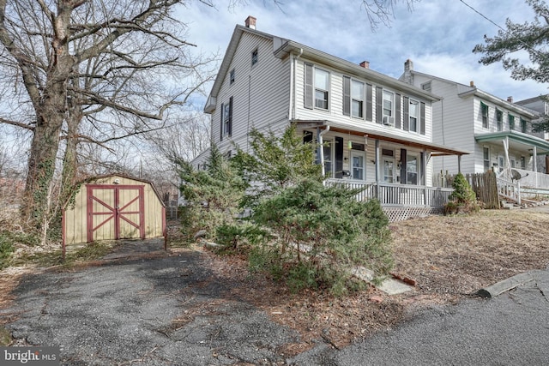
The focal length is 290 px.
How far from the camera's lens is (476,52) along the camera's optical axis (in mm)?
17438

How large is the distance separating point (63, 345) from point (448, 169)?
1965 centimetres

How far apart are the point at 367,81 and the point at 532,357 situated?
12.1 m

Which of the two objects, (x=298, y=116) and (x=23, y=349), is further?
(x=298, y=116)

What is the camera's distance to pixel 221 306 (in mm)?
3799

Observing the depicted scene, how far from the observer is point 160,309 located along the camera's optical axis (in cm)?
369

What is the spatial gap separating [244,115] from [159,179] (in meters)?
14.5

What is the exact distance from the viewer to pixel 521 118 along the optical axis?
20750 millimetres

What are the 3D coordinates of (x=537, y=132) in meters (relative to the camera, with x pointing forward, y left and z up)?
(21.41, -19.32, 3.72)

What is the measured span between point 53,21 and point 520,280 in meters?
13.1

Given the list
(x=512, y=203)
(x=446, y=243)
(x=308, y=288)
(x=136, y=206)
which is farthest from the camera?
(x=512, y=203)

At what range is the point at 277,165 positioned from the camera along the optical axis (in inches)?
210

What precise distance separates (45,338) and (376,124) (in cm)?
1288

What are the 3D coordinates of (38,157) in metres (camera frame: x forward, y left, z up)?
(8.92, 7.24, 0.79)

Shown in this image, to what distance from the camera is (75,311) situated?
11.9 feet

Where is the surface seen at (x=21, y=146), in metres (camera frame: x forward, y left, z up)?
(9.03, 7.86, 1.14)

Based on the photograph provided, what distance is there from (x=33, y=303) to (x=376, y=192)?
9.67m

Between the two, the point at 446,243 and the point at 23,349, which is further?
the point at 446,243

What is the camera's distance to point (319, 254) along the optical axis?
12.0ft

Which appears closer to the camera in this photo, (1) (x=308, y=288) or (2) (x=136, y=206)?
(1) (x=308, y=288)

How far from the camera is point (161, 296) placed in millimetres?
4215

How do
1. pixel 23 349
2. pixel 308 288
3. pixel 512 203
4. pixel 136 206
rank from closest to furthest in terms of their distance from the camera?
pixel 23 349 < pixel 308 288 < pixel 136 206 < pixel 512 203

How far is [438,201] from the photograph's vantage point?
41.1 feet
